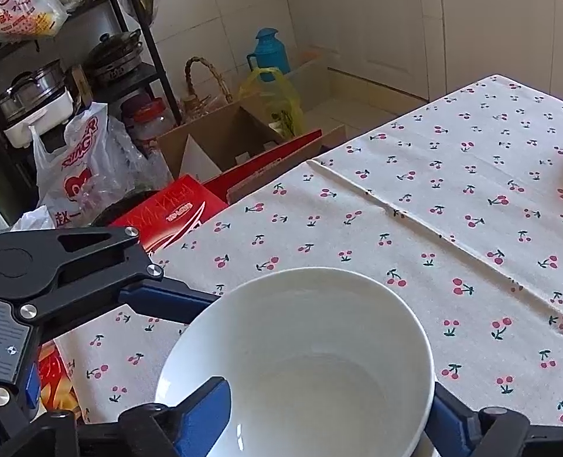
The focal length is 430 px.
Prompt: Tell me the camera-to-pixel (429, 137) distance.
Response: Somewhere near 42.7 centimeters.

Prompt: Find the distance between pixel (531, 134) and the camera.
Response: Roughly 40.1 centimeters.

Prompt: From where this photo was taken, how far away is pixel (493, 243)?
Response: About 30.5 centimeters from the camera.

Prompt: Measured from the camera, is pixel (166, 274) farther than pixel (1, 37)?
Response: no

